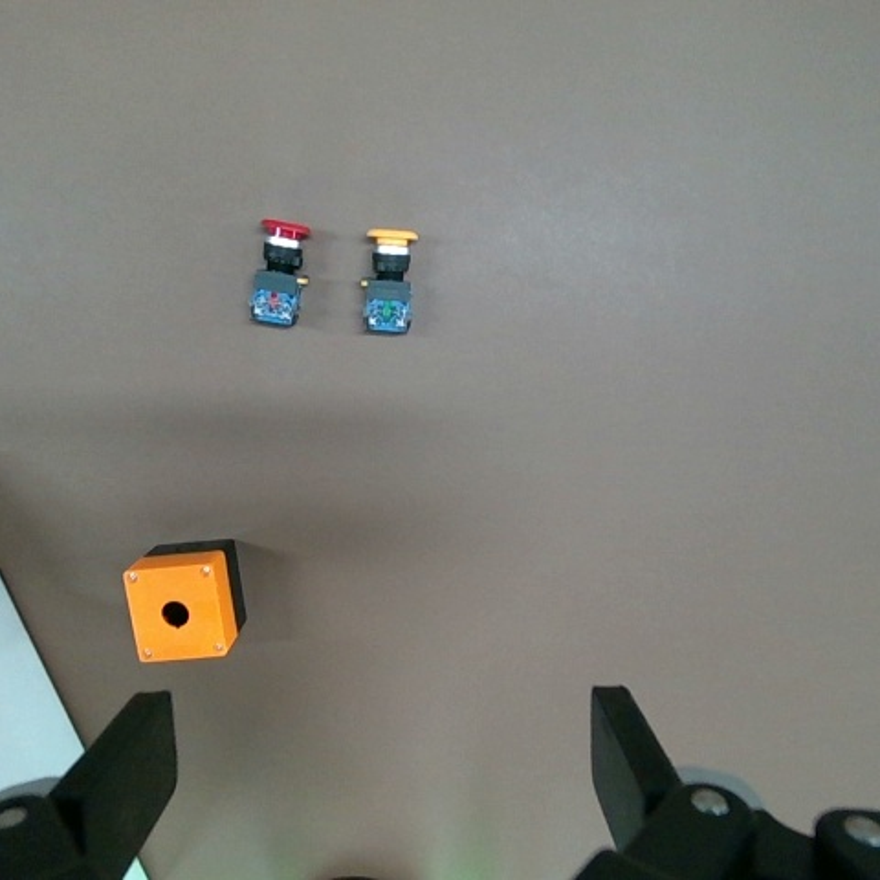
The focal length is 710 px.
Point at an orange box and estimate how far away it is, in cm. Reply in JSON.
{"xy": [182, 587], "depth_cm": 54.8}
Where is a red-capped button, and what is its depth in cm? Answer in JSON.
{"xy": [281, 228], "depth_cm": 53.1}
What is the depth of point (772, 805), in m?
0.65
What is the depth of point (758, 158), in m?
0.54
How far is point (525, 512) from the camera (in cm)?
59.9
